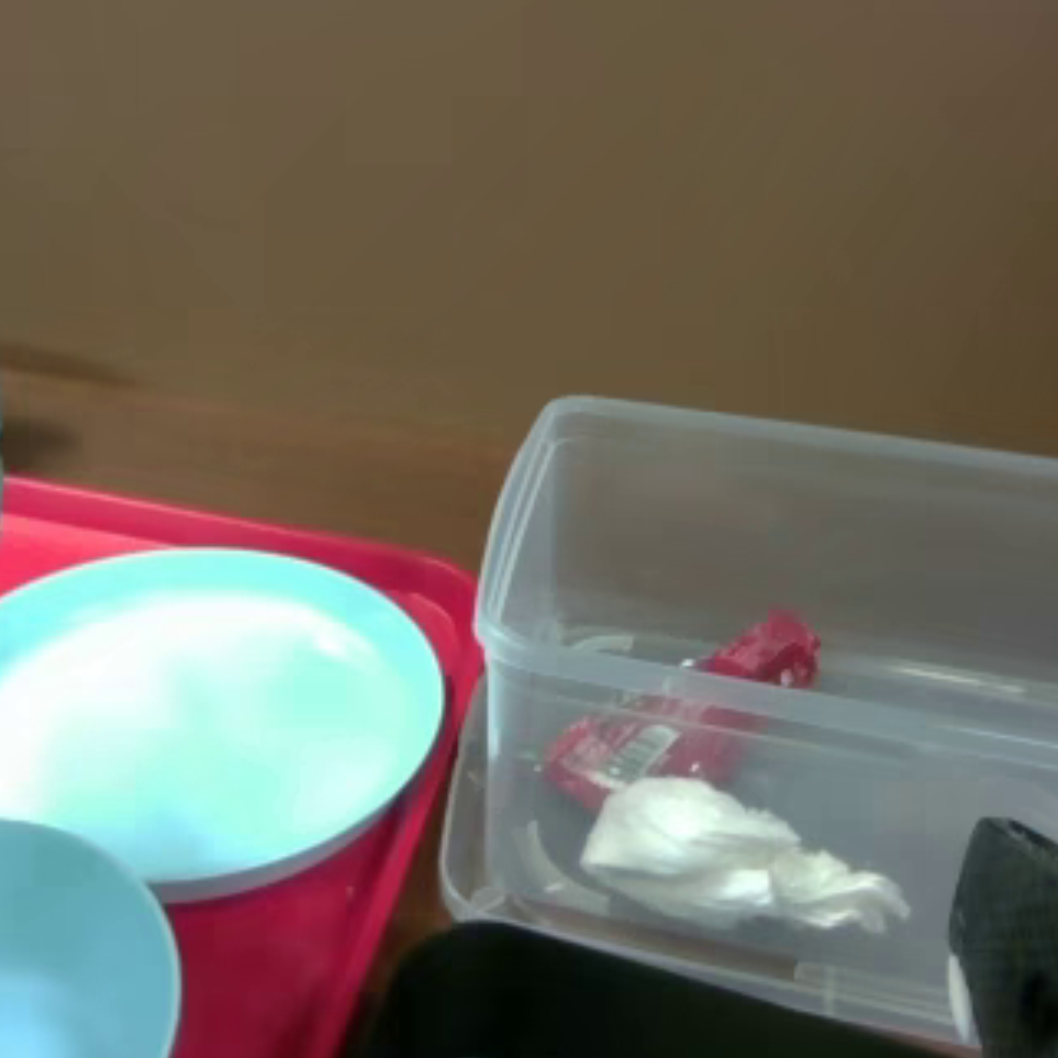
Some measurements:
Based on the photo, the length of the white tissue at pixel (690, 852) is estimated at 71 mm.
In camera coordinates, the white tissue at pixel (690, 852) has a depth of 295 mm.
